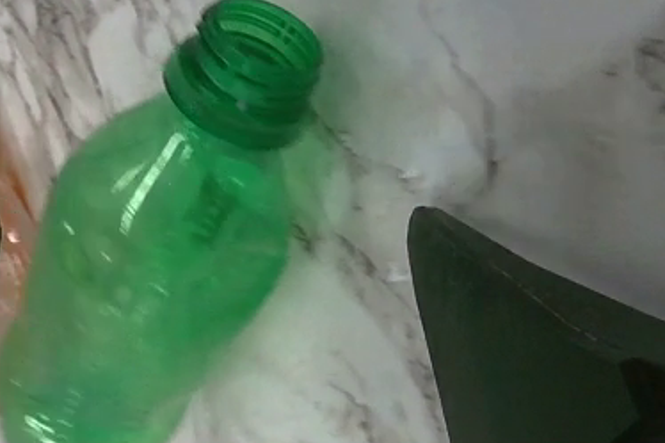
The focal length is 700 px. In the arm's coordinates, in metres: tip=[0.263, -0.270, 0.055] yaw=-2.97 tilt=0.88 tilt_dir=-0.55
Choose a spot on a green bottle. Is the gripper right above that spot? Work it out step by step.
Green bottle: pixel (162, 248)
Where the gripper would land: (216, 218)
Gap right in the picture ≈ -0.008 m
Gap up in the picture ≈ -0.007 m
Picture right, in the arm's axes = (cos(yaw), sin(yaw)) = (cos(-2.97), sin(-2.97)) = (-0.985, -0.171)
Picture up, in the arm's axes = (-sin(yaw), cos(yaw)) = (0.171, -0.985)
Move = gap right × picture right + gap up × picture up = -0.008 × (-0.985, -0.171) + (-0.007) × (0.171, -0.985) = (0.007, 0.008) m
Target = tip + move = (0.263, -0.270) + (0.007, 0.008) = (0.270, -0.262) m
Distance to move = √(0.007² + 0.008²) = 0.011 m
Lined up (within 0.02 m)? 0.011 < 0.02, so yes
